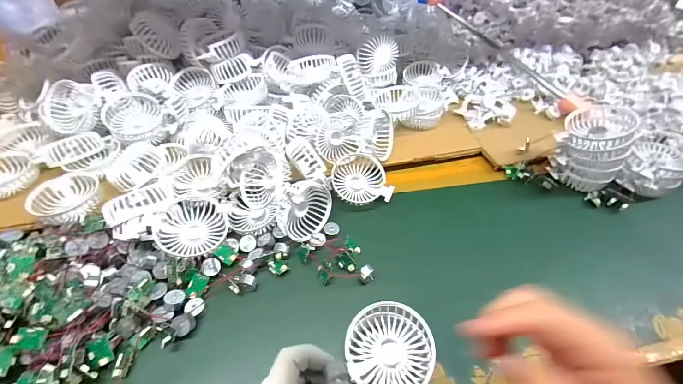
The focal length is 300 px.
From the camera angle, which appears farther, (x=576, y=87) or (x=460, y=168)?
(x=576, y=87)

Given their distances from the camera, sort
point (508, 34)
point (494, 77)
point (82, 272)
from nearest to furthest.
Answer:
1. point (82, 272)
2. point (494, 77)
3. point (508, 34)

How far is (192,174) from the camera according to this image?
1.631 feet

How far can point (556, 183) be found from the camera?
20.54 inches

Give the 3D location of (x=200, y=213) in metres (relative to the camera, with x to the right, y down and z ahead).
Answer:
(-0.206, 0.031, 0.438)

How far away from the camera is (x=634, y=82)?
0.72 meters

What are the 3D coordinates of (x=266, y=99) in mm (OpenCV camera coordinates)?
(-148, -181, 586)

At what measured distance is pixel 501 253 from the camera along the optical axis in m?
0.55

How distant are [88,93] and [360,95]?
480 millimetres

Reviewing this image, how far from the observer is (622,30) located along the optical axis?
86.5 cm

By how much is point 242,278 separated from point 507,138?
61.4 centimetres

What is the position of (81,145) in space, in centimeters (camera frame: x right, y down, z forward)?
(-44.6, -8.0, 51.3)

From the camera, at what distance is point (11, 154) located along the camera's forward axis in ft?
1.71

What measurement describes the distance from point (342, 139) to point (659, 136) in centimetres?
59.5

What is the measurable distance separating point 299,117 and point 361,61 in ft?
0.70

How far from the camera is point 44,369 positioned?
1.008 feet

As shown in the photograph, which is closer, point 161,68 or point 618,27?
point 161,68

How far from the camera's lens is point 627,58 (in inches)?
31.09

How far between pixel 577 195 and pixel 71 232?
0.81m

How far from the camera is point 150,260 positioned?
39.9 cm

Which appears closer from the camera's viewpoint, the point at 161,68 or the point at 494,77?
the point at 161,68

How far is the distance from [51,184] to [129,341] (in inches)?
11.88

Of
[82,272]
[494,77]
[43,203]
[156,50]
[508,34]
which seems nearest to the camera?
[82,272]
